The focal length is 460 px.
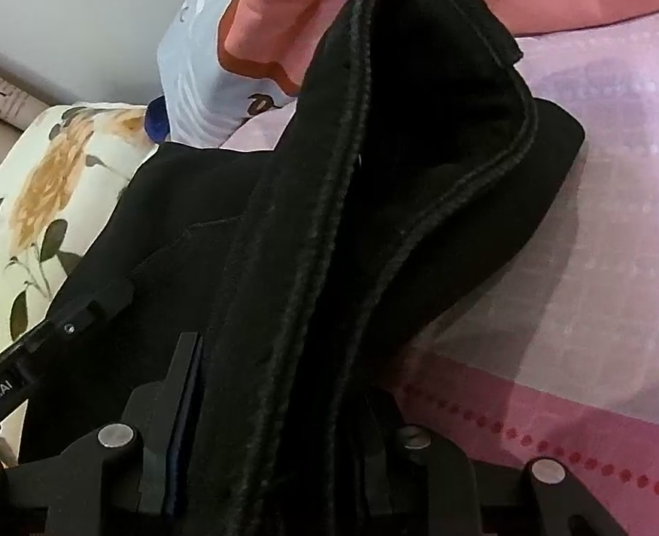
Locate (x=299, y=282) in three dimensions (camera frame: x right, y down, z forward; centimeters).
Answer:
(-0.5, 0.2, 7.5)

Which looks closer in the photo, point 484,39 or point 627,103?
point 484,39

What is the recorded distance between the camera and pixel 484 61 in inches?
4.14

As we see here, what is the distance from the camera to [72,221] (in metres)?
0.42

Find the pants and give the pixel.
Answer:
[383,185]

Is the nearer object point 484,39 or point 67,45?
point 484,39

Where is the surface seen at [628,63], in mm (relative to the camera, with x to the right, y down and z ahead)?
(107, -66, 125)

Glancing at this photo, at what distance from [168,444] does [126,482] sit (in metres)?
0.01

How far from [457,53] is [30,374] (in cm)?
18.9

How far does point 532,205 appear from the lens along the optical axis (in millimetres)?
125

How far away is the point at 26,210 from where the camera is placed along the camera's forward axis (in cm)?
47.9

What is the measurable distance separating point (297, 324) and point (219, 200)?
16.4cm

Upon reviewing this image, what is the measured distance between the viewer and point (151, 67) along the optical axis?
0.61 m

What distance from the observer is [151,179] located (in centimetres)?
25.0

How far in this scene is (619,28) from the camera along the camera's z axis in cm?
12.9

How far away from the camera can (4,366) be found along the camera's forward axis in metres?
0.15

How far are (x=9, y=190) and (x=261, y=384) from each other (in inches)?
25.56
